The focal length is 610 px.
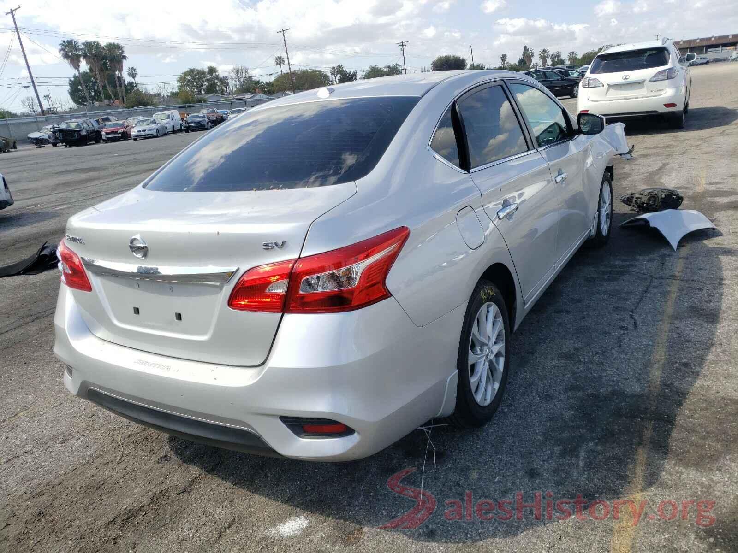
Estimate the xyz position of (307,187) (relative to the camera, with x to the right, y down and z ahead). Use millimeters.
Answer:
(-257, -374, 2557)

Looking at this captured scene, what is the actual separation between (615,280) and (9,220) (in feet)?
32.1

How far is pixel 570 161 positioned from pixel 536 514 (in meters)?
2.74

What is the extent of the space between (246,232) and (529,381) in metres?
2.05

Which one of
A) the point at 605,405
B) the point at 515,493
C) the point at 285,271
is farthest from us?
the point at 605,405

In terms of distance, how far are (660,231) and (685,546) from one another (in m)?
4.23

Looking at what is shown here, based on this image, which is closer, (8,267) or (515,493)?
(515,493)

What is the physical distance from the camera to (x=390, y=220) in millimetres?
2363

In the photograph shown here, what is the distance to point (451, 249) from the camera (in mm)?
2609

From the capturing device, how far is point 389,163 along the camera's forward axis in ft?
8.68

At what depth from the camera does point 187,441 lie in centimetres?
315

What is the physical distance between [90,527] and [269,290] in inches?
56.5

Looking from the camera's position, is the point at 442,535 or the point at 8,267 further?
the point at 8,267

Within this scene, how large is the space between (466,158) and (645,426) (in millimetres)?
1584

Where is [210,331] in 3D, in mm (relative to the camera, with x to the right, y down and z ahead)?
(-605, 210, 2318)

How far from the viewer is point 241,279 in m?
2.20

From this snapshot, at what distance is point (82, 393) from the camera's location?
110 inches

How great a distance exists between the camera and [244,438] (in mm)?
2340

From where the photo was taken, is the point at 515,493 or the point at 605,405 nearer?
the point at 515,493

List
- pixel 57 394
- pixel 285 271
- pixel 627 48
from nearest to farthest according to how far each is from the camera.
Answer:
pixel 285 271, pixel 57 394, pixel 627 48

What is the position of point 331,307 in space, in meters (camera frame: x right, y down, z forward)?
(-0.13, 0.11, 2.15)

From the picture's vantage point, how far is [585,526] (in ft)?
7.76

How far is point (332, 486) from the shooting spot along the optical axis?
2.78m
